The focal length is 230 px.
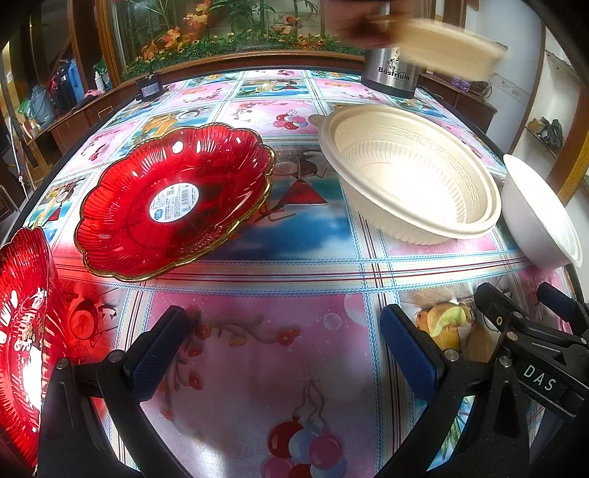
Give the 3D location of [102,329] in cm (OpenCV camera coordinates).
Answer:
(-11.4, 5.6, 10.2)

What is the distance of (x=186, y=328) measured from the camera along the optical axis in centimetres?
10.4

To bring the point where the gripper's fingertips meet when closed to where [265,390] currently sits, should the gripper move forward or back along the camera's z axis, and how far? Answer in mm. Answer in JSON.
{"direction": "back", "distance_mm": 40}

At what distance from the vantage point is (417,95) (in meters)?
0.39

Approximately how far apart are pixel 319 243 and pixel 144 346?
11.1cm

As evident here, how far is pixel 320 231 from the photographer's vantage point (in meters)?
0.15

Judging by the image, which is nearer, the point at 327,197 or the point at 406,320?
the point at 406,320

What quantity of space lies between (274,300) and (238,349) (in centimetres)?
3.2

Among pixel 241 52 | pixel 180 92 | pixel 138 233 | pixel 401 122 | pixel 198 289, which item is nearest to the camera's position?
pixel 198 289

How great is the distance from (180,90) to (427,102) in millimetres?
559

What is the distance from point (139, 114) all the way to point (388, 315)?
480 millimetres

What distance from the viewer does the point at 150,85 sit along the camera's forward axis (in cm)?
34.9

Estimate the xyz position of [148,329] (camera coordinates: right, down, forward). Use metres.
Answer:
(-0.076, 0.050, 0.105)

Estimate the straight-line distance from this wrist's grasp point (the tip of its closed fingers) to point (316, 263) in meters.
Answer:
0.03

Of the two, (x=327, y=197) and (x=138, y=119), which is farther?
(x=138, y=119)

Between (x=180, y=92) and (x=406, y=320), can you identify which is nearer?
(x=406, y=320)

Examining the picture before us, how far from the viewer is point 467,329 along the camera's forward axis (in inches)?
3.92

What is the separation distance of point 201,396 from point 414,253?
0.501 ft

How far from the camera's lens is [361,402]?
0.08m

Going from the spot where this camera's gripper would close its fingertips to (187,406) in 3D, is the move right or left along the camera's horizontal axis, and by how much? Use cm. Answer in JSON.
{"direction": "left", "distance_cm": 4.6}

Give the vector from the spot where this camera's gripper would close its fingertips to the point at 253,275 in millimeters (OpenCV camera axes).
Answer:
(-17, -15, -3)

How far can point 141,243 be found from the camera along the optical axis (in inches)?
5.50

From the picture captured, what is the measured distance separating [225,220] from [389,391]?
142mm

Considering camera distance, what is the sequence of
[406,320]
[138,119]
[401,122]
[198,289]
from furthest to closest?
[138,119] > [401,122] > [198,289] > [406,320]

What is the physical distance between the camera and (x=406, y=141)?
17.5 centimetres

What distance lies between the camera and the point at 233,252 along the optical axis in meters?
0.14

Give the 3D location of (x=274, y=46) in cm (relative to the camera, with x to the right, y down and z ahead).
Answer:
(-4.6, -101.3, 85.3)
